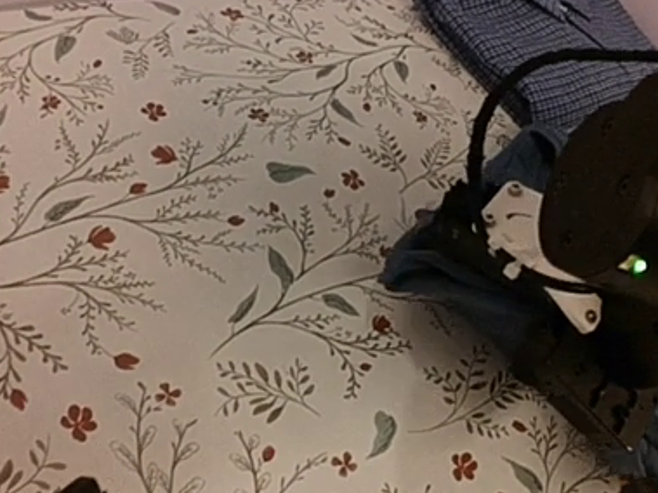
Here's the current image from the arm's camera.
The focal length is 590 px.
Tell me how far it is between the surface at <580, 361> and the surface at <363, 268>. Give it in cm. Roughly is fine. -> I get 15 centimetres.
Would you say the surface at <580, 361> or the surface at <363, 268> is farther from the camera? -> The surface at <363, 268>.
Camera-to-surface at <231, 485> range, in cm? Roughly is fine. -> That's 26 centimetres.
